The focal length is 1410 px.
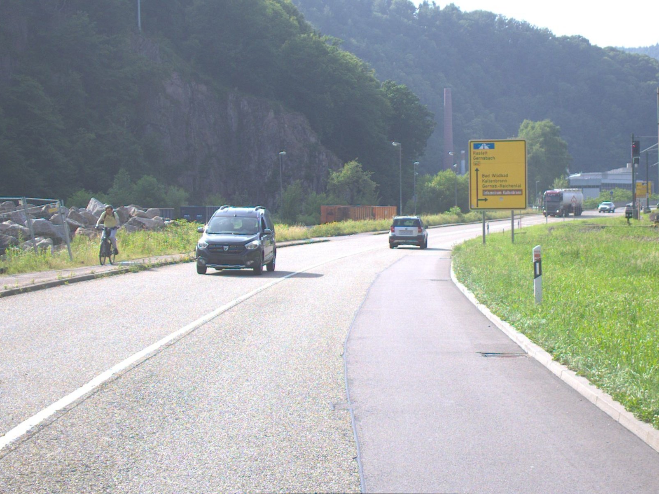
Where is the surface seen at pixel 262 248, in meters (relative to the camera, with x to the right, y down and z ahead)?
(-1.79, 0.05, 37.69)

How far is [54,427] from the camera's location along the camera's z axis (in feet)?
34.4

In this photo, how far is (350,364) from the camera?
50.6 ft

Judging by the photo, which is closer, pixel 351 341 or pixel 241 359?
pixel 241 359

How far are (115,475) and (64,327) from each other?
11.3m

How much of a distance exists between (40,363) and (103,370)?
1.00m

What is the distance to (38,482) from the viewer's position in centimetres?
840

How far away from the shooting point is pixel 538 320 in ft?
62.8

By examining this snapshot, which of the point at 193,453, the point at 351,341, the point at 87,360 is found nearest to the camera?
the point at 193,453

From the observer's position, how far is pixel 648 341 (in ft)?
49.5

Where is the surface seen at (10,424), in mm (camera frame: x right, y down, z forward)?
(-2379, 1316, 10573)

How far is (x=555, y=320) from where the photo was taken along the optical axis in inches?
727

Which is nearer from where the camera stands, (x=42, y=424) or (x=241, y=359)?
(x=42, y=424)

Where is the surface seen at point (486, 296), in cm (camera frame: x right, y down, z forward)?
(298, 93, 2674)

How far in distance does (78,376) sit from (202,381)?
1257mm

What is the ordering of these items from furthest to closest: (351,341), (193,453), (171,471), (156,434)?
1. (351,341)
2. (156,434)
3. (193,453)
4. (171,471)

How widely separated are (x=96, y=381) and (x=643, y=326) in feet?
21.2

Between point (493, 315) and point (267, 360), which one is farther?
point (493, 315)

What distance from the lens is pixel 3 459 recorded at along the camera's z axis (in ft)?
29.8

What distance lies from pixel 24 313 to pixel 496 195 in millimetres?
40224

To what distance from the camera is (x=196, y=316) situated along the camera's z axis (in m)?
22.1

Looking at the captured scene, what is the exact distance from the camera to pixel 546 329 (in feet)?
58.7

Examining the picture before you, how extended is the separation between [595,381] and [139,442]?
4848mm
